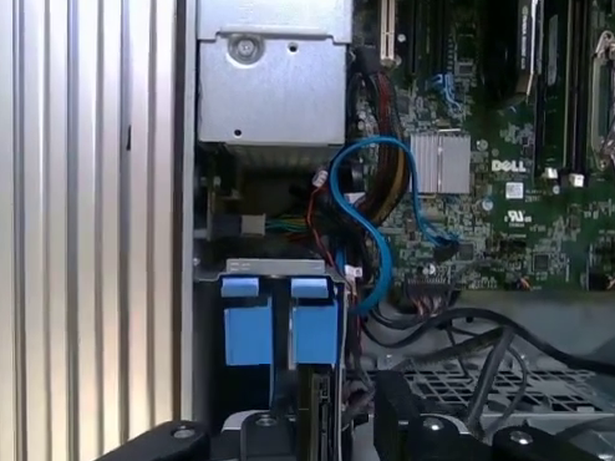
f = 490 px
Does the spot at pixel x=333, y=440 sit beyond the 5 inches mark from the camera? Yep.
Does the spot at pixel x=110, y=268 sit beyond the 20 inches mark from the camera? Nope.
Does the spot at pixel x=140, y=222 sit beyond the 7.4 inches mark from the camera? Yep.
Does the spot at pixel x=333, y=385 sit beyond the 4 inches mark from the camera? Yep.
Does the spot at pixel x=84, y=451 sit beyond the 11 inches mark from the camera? Yep.
